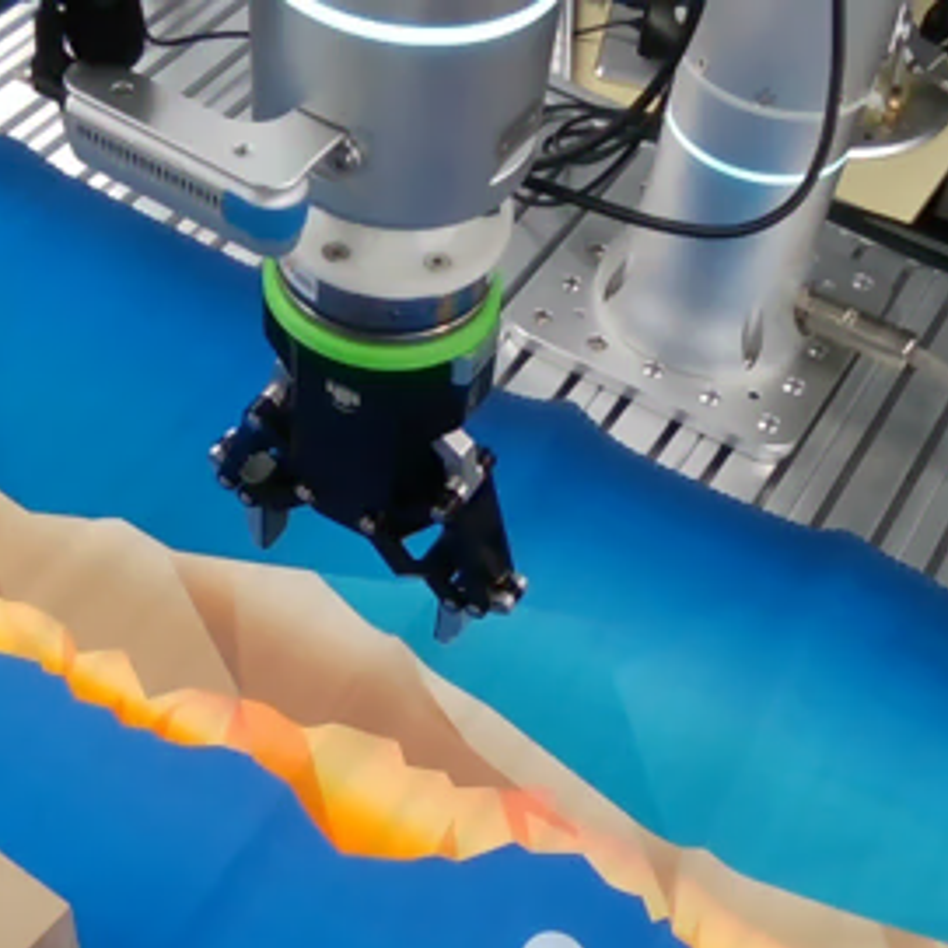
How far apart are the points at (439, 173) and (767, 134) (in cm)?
55.2
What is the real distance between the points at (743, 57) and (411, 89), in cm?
54.7
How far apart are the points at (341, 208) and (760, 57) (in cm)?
53.2
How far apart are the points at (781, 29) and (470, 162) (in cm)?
51.5
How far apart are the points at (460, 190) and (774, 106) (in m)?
0.532
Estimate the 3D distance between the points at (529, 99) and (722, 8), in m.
0.517
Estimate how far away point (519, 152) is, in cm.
52.1
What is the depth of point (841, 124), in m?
1.000
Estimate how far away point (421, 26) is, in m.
0.460
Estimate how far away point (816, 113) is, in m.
0.983
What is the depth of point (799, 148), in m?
1.002
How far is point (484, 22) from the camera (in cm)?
46.5
